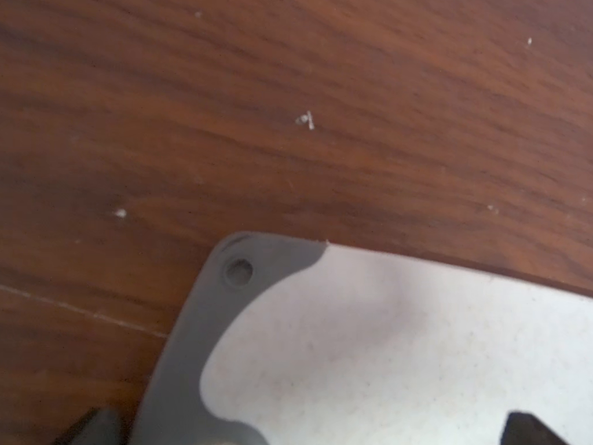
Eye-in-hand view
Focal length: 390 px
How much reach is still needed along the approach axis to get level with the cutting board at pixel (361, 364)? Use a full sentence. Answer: The cutting board lies ahead of the gripper tips, along the gripper axis, by 0.7 in.
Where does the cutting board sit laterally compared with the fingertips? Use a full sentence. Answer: The TCP must translate sideways to align with the cutting board, by 0.6 in to the right.
